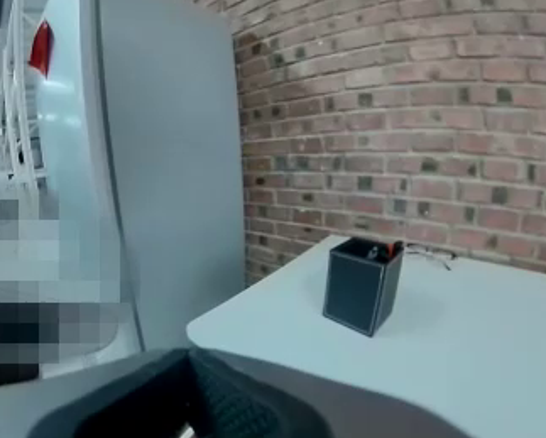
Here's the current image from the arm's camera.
please estimate depth for point (399,51)
No need to be exact. Approx. 628 mm
Need depth of point (301,210) from the camera. No need to be exact. Approx. 897 mm
Is point (289,359) nearer the camera than point (115,65), or is it the reverse? Point (289,359)
